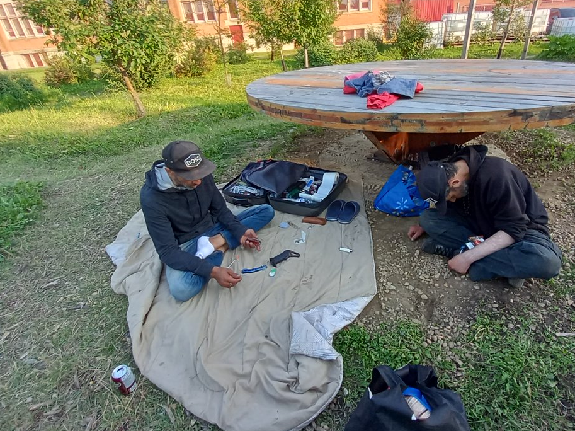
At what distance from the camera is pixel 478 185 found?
1.96 m

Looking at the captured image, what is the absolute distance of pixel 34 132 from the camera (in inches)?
270

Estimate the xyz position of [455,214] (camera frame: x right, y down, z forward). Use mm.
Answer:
(1187, -9, 2306)

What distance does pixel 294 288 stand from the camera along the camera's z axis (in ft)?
7.65

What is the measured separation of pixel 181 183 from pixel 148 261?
837 millimetres

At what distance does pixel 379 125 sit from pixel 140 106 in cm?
677

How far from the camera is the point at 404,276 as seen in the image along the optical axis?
230 cm

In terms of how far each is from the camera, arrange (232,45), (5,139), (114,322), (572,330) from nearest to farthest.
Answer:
1. (572,330)
2. (114,322)
3. (5,139)
4. (232,45)

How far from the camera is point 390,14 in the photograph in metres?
16.7

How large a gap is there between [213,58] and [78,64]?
26.6 feet

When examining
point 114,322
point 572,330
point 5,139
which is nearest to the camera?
point 572,330

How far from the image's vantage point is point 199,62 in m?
13.0

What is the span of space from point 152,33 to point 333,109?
6.27m

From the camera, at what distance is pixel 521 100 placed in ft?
6.89

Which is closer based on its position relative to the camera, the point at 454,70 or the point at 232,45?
the point at 454,70

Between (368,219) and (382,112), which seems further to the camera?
(368,219)

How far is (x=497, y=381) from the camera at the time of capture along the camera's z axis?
1.60m

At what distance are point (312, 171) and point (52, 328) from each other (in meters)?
2.43

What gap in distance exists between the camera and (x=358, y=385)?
1723mm

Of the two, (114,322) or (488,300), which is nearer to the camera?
(488,300)

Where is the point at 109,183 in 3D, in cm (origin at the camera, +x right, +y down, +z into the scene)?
(-219, -41, 445)

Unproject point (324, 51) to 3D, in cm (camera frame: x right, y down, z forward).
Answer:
(138, -588, 1198)

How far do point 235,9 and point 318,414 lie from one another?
12.3 metres
